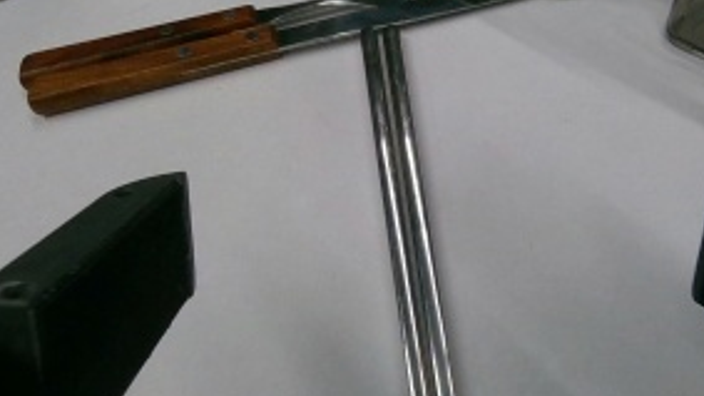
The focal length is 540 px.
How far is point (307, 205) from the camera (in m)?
0.168
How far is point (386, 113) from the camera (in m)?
0.190
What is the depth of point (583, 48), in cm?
20.4
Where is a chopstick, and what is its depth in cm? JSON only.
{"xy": [426, 354], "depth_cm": 13.3}
